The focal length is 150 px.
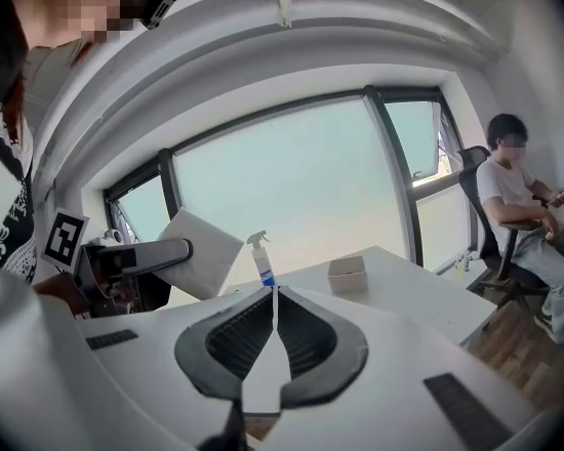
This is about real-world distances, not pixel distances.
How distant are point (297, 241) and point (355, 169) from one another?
654mm

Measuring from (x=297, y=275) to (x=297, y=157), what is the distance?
0.772 m

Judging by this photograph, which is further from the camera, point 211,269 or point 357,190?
point 357,190

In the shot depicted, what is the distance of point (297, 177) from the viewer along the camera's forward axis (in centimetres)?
103.0

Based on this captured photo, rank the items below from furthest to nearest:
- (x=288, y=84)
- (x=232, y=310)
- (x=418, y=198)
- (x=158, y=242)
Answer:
1. (x=418, y=198)
2. (x=288, y=84)
3. (x=158, y=242)
4. (x=232, y=310)

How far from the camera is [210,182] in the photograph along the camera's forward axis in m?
1.051

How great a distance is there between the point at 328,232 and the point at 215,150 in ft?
3.344

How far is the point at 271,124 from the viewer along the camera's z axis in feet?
3.260

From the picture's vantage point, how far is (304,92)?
831 mm

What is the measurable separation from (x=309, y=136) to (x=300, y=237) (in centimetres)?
71.7

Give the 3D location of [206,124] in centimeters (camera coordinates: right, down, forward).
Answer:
(-51.7, -68.9, 87.5)

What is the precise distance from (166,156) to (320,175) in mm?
1155

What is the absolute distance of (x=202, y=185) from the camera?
105.4 centimetres

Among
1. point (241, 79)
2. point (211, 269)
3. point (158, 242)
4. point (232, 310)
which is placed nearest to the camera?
point (232, 310)

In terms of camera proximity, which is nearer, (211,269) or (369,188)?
(211,269)

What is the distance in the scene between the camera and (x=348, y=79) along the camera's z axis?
737mm

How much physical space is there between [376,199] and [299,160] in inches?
24.53

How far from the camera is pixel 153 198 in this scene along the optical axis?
109.1 centimetres

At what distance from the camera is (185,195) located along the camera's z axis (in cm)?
106.8

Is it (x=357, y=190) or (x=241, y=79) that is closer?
(x=241, y=79)

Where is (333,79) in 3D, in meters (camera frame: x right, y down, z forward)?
(0.339, -0.923, 0.727)

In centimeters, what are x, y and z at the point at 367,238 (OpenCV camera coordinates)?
(62.3, 9.9, 105.6)

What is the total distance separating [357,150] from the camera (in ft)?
3.247
